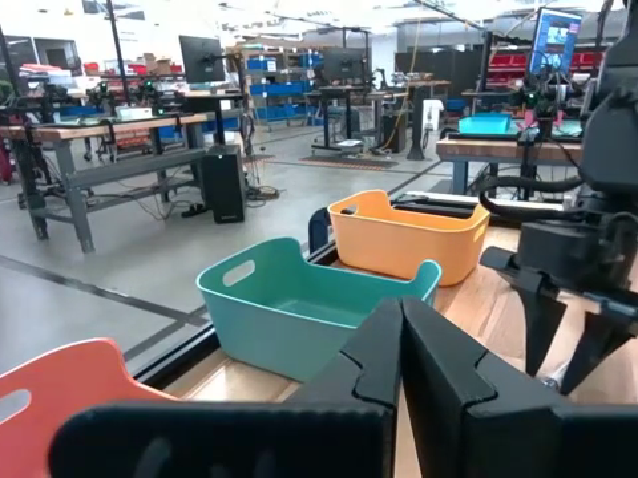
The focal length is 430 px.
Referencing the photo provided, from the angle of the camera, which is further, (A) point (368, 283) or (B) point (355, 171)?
(B) point (355, 171)

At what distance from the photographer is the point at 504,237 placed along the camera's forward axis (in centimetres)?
65.6

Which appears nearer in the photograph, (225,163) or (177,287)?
(177,287)

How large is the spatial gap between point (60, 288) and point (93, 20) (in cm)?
310.7

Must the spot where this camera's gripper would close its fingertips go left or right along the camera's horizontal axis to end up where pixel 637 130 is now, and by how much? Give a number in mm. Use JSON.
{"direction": "right", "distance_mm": 179}

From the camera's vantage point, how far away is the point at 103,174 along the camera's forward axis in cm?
331.8

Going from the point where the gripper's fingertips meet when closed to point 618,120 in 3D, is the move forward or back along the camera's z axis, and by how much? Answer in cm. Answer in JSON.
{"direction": "forward", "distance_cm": 15.0}

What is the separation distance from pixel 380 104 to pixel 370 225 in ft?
17.349

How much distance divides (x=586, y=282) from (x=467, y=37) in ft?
17.325

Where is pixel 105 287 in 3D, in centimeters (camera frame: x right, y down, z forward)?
(-125.9, 28.9, 269.2)

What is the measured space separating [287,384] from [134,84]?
444.3 centimetres

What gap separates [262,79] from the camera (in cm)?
572.0

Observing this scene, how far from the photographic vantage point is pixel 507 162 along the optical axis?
5.446 ft

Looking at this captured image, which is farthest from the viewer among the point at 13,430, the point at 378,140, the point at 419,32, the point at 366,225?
the point at 378,140

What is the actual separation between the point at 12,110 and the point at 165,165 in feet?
3.334

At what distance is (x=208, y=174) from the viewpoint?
12.169 feet

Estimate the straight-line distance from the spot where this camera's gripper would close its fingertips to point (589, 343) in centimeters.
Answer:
27.9

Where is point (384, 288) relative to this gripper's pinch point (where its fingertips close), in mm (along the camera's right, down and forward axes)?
(46, 31, 326)

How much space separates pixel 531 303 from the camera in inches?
13.61

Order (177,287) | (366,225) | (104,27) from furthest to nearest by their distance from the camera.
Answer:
(104,27), (177,287), (366,225)

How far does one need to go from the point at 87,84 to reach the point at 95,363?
3.919m

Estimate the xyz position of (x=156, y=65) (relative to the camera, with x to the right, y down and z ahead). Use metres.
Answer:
(-1.587, -1.707, 4.419)

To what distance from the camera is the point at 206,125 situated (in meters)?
4.424

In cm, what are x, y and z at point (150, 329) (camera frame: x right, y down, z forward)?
(-81.1, 44.4, 218.0)

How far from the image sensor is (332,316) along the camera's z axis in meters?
0.458

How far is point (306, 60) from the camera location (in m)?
5.707
